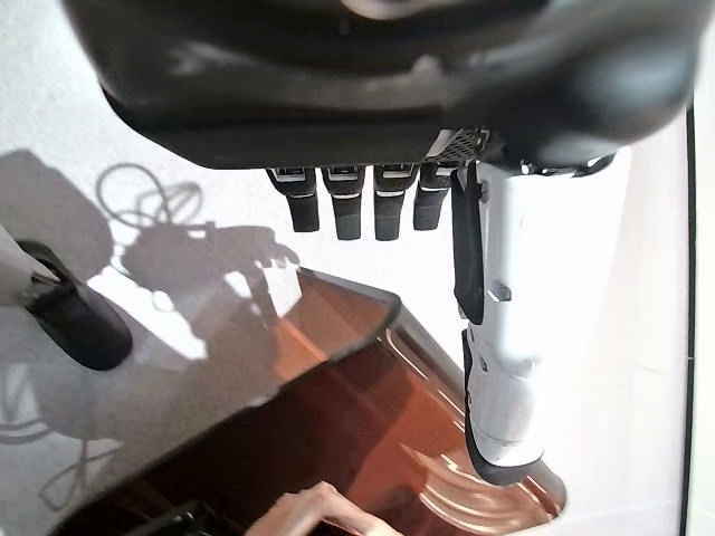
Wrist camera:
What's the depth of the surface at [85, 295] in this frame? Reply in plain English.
The depth is 413 mm.
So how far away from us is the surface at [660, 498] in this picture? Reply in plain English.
The surface at [660, 498] sits about 1254 mm away.
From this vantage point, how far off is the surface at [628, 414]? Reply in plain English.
Close to 1167 mm.
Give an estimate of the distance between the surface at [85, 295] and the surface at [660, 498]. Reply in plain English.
Best guess: 1789 mm.
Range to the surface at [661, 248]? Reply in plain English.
Around 1321 mm.
